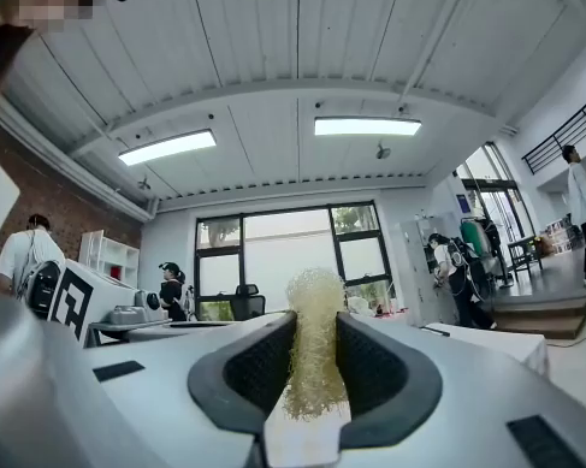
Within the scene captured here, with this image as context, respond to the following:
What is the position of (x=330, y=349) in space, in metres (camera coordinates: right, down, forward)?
(0.021, 0.069, 0.097)

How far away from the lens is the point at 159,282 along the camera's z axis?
2.978m

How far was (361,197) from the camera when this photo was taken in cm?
346.6

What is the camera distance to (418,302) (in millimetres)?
2261

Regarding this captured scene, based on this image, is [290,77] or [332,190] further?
[332,190]

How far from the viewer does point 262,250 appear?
3409 mm

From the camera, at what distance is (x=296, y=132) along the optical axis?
217.1 centimetres

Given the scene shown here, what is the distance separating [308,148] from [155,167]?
2.421 m

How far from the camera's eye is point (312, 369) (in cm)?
9.5

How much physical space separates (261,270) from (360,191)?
7.985 feet

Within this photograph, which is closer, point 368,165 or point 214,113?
point 214,113

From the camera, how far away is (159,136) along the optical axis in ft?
6.271

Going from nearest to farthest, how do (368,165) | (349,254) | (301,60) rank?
(301,60), (368,165), (349,254)

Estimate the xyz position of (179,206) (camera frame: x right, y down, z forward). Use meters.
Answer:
(-2.232, -0.519, 3.308)

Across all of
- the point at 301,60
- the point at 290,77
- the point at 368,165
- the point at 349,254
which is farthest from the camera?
the point at 349,254

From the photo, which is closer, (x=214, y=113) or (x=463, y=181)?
(x=214, y=113)

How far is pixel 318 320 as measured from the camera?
10.0cm

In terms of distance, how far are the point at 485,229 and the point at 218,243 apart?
5.397 metres

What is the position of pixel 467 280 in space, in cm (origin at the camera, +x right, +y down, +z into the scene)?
(208.4, 60.8, 158.7)

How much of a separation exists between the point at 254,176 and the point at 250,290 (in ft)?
6.230

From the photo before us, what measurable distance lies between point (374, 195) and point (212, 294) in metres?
3.705

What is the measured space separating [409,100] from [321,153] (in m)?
1.434

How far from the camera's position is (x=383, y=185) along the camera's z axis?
3.250 meters
